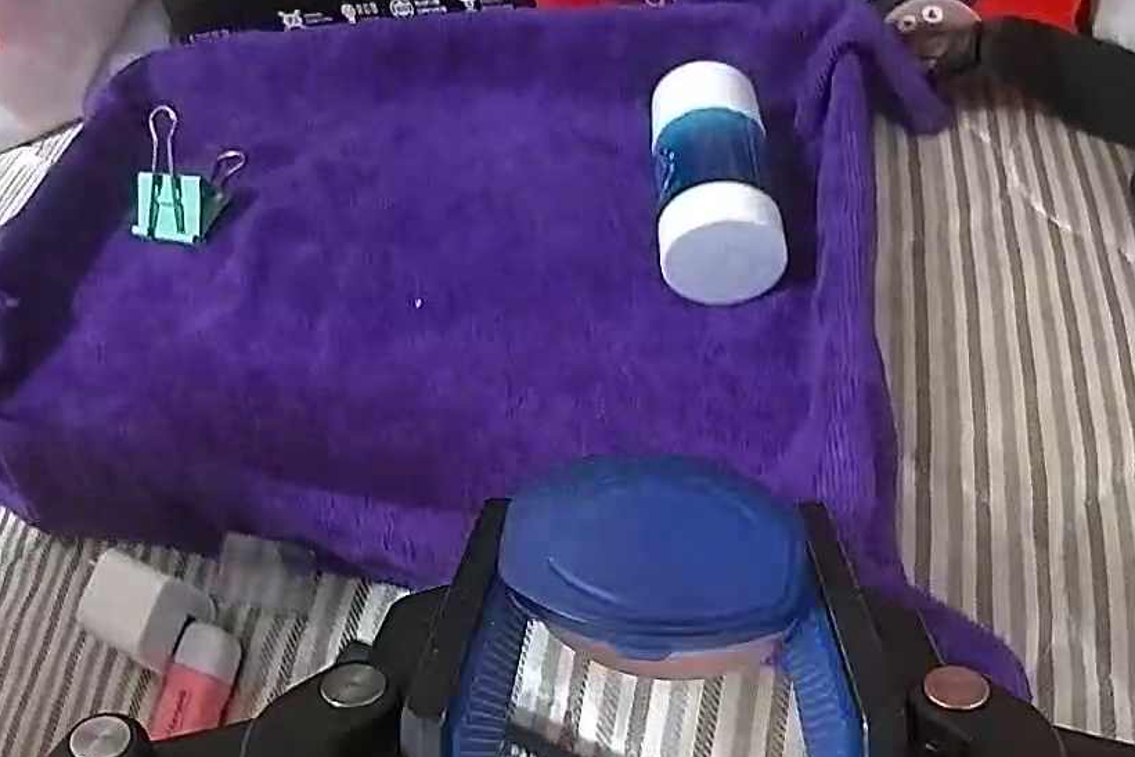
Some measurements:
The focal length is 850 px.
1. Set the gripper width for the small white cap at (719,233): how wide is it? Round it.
About 3 centimeters across.
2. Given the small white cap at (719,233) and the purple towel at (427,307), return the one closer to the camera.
It looks like the small white cap is nearer.
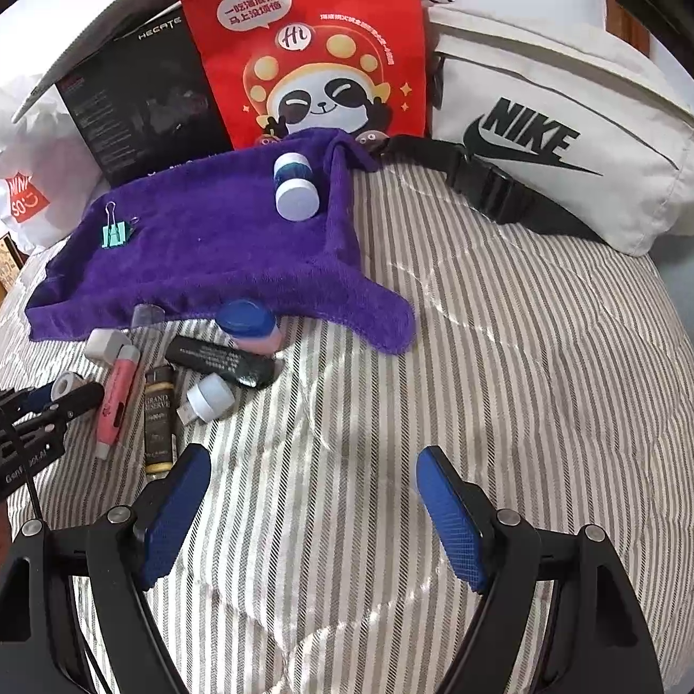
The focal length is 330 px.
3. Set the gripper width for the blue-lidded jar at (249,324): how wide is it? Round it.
About 4 centimeters across.
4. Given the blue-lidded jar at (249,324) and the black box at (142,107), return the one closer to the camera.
It looks like the blue-lidded jar is nearer.
